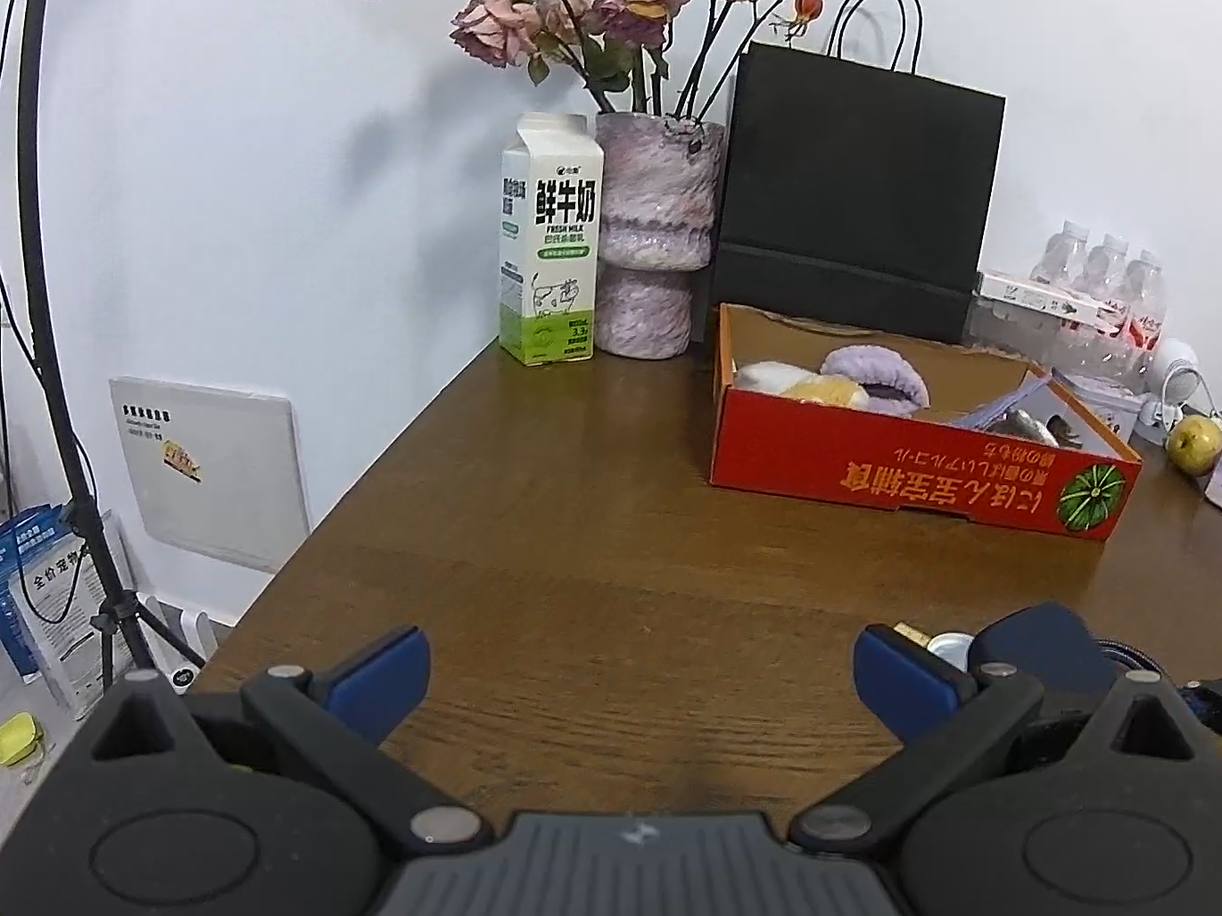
> Suppose a robot must pull the lilac cloth @ (895, 390), not push it, so it ends up further off-centre in the image. Which side of the lilac cloth @ (895, 390) should the gripper hold, right or left?
right
> If someone looks at a mirrored copy of this photo, which side, left or right, should they search for the apple?
left
